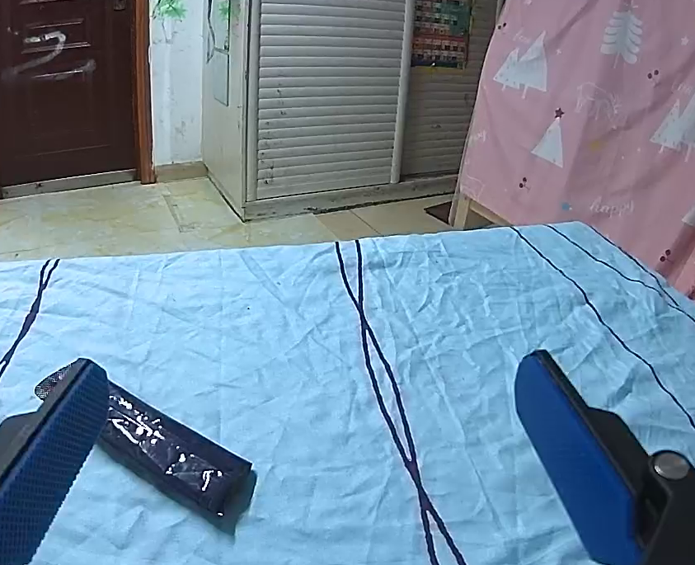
Check whether the camera can see a dark blue shiny wrapper.
Yes
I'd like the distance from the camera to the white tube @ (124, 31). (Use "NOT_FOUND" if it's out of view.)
NOT_FOUND
does the point at (495, 367) sit further than 15 inches away from the lens
No
